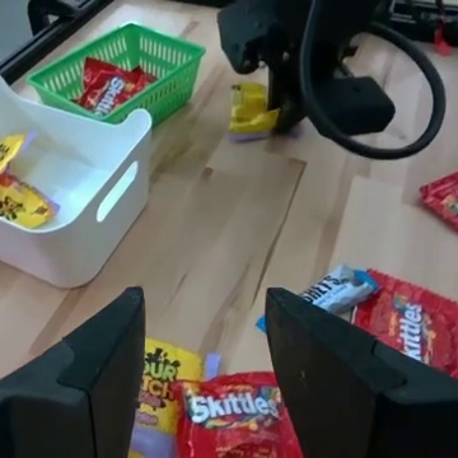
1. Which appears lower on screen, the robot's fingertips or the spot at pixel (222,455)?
In the picture, the spot at pixel (222,455) appears lower than the robot's fingertips.
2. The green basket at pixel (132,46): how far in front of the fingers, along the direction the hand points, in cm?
42.7 cm forward.
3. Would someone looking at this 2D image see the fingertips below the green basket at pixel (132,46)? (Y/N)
Y.
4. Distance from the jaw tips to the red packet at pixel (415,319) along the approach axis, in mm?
Something like 149 mm.
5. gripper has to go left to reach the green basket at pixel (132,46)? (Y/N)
Y.
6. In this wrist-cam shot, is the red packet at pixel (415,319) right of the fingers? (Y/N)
Y.
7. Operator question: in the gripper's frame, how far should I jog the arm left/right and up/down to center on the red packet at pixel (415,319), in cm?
The sideways and vertical offset from the gripper's axis to the red packet at pixel (415,319) is 15.9 cm right and 9.7 cm down.
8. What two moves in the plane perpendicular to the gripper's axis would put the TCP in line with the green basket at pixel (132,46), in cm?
The gripper should go 5.4 cm left and 9.7 cm up.
